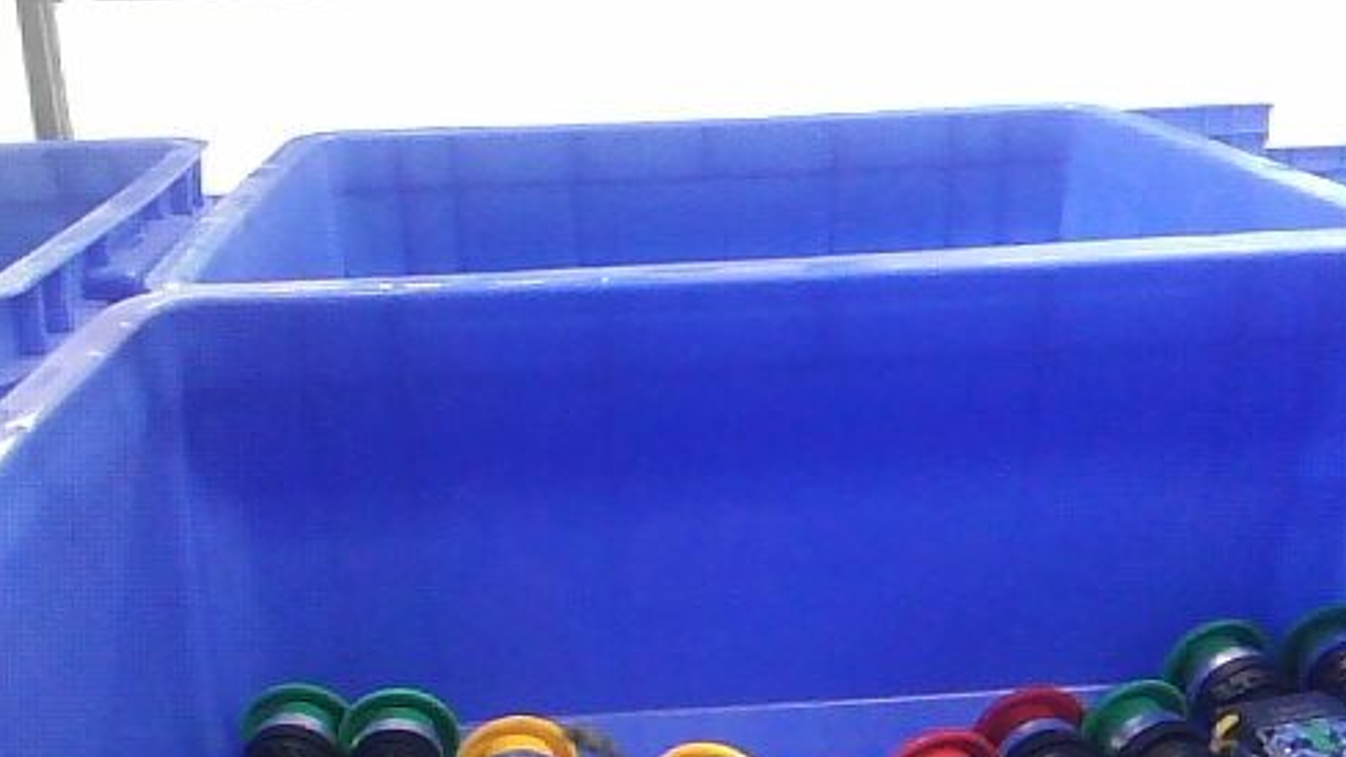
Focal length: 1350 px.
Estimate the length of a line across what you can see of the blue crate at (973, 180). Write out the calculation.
True span ≈ 42.6 cm
Edges: (210, 213), (1286, 173)
Span in pixels = sqrt((1286 - 210)^2 + (213 - 173)^2) = 1077 px
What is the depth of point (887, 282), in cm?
41.8
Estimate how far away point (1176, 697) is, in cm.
43.2
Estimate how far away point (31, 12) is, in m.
1.548
